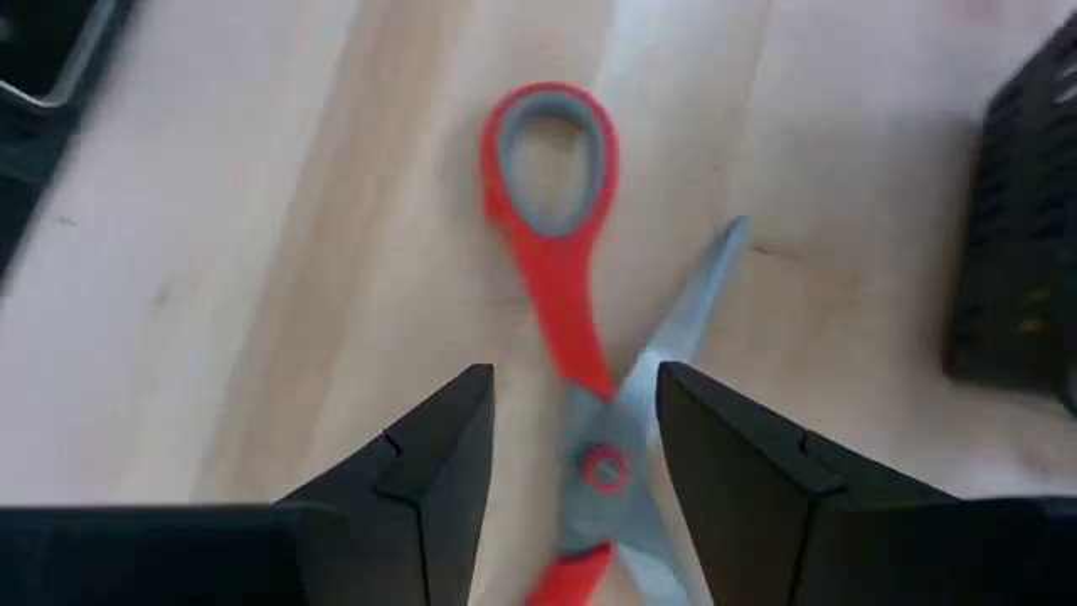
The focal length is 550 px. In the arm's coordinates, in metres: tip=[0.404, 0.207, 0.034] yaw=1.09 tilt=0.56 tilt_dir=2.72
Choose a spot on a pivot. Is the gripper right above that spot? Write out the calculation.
Pivot: pixel (601, 472)
Spot straight below the gripper: (580, 398)
Gap right in the picture ≈ 0.005 m
Gap up in the picture ≈ -0.019 m
Picture right, in the arm's axes = (cos(yaw), sin(yaw)) = (cos(1.09), sin(1.09)) = (0.462, 0.887)
Picture up, in the arm's axes = (-sin(yaw), cos(yaw)) = (-0.887, 0.462)
Move = gap right · picture right + gap up · picture up = 0.005 · (0.462, 0.887) + (-0.019) · (-0.887, 0.462) = (0.019, -0.004) m
New position = tip + move = (0.404, 0.207) + (0.019, -0.004) = (0.423, 0.203) m
Distance to move = √(0.019² + (-0.004)²) = 0.019 m
Lined up (within 0.02 m)? 0.019 < 0.02, so yes
